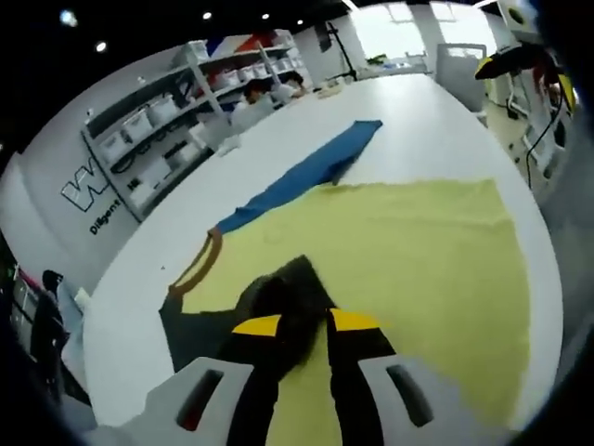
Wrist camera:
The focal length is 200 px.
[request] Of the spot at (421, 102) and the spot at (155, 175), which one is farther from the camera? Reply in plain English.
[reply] the spot at (155, 175)
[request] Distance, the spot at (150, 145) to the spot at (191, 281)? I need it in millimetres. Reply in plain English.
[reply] About 2592 mm, straight-line.
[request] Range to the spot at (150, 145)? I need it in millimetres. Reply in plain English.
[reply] 1831 mm.
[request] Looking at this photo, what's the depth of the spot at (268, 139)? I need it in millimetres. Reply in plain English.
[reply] Its depth is about 681 mm.
